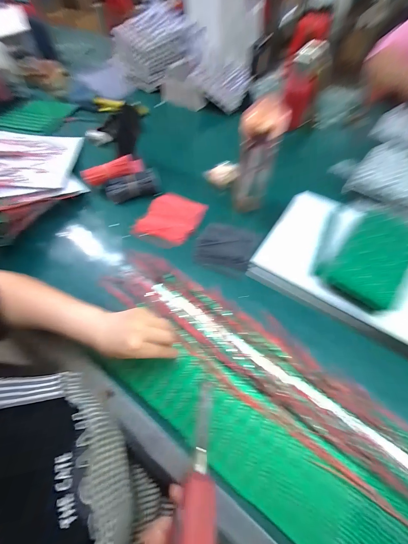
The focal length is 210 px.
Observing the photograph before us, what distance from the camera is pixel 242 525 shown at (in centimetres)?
24.5

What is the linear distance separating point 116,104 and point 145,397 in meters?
0.89

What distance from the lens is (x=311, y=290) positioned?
377 millimetres

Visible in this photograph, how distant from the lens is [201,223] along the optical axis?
0.49 metres

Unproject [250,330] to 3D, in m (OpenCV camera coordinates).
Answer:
(0.080, 0.101, 0.363)

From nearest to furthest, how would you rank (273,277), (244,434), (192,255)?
(244,434) < (273,277) < (192,255)

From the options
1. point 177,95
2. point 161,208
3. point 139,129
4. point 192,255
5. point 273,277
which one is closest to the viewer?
point 273,277

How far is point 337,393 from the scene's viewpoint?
1.031 feet

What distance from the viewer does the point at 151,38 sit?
73.3 centimetres

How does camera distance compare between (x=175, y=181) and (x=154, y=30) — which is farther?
(x=154, y=30)

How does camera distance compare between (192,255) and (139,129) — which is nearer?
(192,255)

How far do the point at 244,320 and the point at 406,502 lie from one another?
285 millimetres

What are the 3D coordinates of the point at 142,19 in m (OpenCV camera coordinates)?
(-0.211, -0.872, 0.727)

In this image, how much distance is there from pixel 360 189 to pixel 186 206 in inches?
16.45

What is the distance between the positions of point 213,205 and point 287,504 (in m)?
0.54

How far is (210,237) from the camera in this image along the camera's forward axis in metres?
0.46

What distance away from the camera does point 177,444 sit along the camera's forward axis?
286mm

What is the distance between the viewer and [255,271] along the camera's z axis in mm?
418

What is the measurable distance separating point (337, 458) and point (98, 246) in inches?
21.62

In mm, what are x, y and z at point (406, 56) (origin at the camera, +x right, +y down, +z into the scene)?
(735, -783, 766)

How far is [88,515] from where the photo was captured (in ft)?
0.63

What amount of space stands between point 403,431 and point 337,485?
0.12 meters
